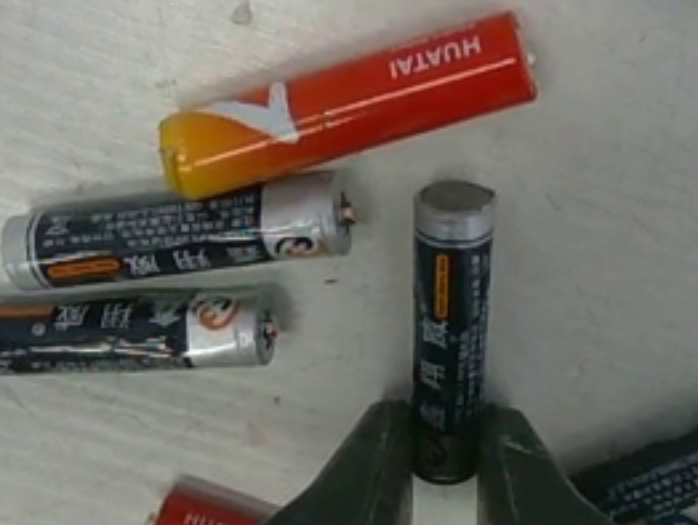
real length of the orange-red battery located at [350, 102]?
4.3 cm
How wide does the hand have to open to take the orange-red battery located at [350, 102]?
1.0 cm
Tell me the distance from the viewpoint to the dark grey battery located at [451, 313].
13.0 cm
